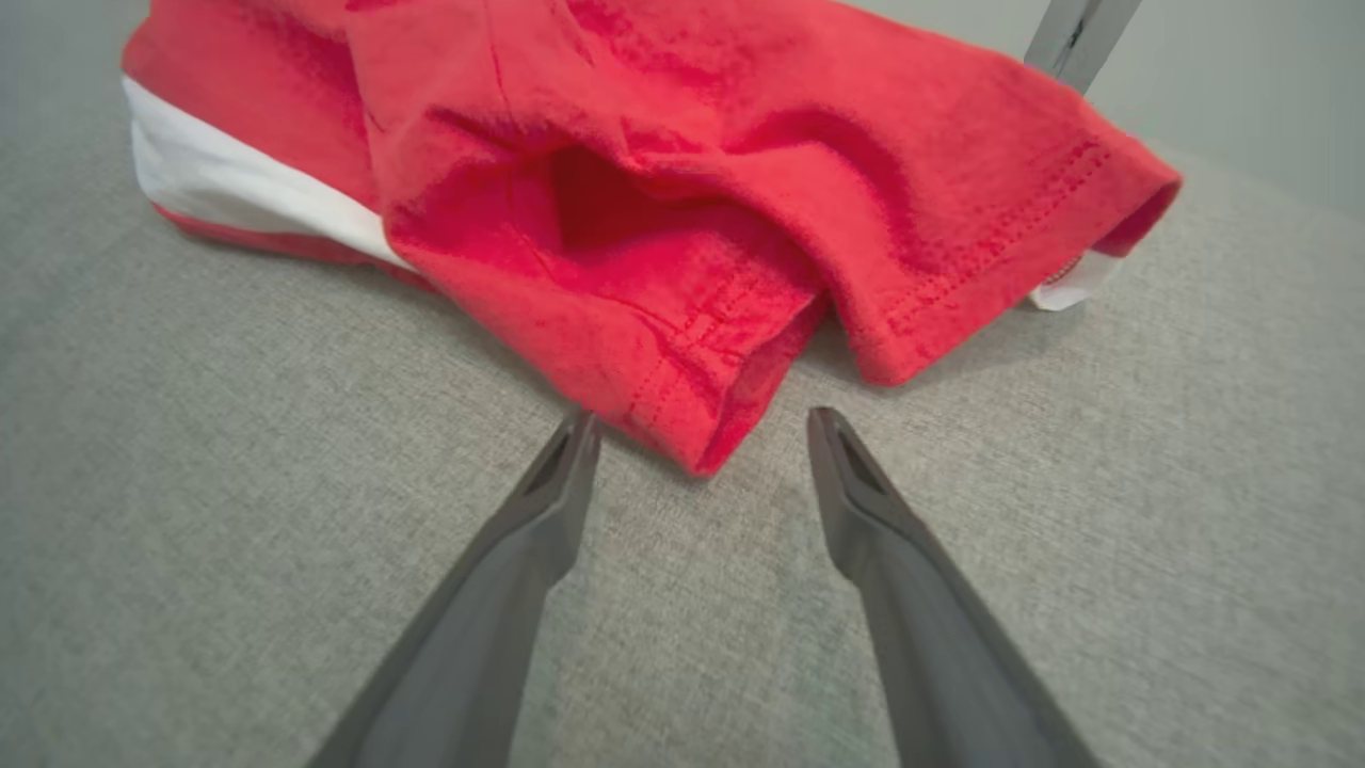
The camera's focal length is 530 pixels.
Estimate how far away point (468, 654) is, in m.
0.06
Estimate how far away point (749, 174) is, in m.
0.12
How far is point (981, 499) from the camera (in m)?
0.12
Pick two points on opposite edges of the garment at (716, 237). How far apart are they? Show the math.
Real span ≈ 25.9 cm
Opposite edges: (212, 237), (1142, 237)
Apparent span = 1142 - 212 = 930 px
